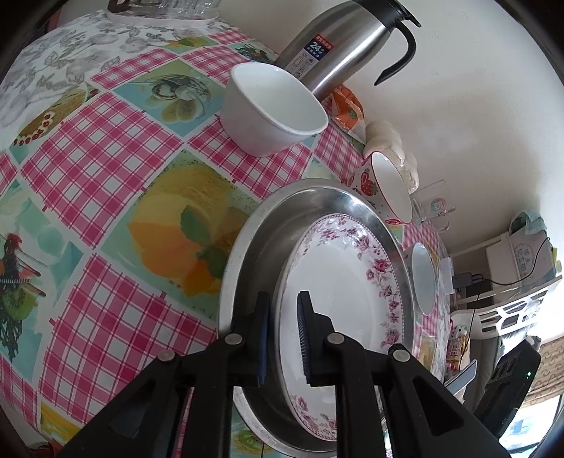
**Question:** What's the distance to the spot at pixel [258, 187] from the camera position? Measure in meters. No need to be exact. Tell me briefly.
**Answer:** From where the picture was taken, the spot at pixel [258, 187] is about 0.21 meters away.

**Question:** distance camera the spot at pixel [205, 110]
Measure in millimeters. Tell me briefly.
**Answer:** The distance from the camera to the spot at pixel [205, 110] is 206 millimeters.

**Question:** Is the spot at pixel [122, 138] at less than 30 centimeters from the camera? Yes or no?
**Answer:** yes

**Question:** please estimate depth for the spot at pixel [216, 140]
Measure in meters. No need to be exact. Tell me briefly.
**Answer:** The distance from the camera to the spot at pixel [216, 140] is 0.20 meters.

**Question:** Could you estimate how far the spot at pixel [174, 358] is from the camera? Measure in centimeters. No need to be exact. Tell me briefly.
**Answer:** The distance from the camera to the spot at pixel [174, 358] is 6 centimeters.

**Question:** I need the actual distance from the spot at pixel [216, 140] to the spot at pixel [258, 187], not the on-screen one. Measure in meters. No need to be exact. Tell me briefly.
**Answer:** From the spot at pixel [216, 140] to the spot at pixel [258, 187] it is 0.07 meters.

